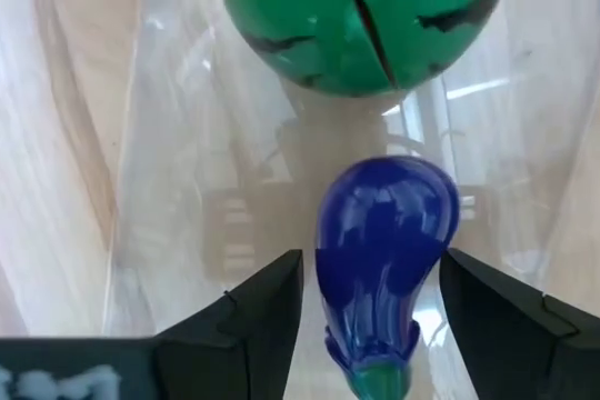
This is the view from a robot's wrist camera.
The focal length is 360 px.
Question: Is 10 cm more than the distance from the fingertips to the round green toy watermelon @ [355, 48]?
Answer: yep

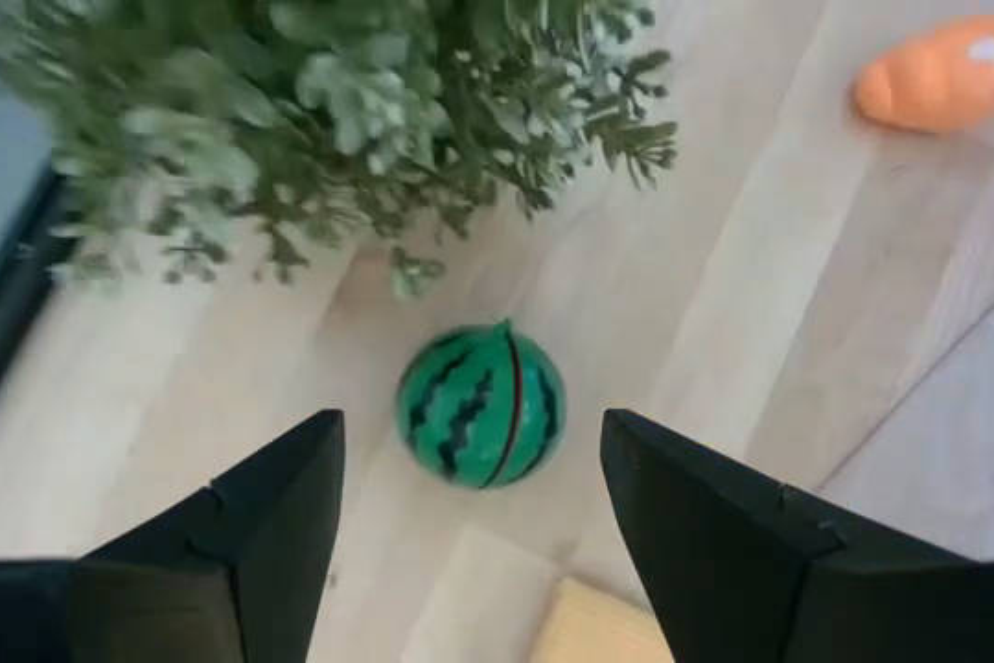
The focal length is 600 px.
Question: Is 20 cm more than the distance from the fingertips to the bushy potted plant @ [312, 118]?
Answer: yep

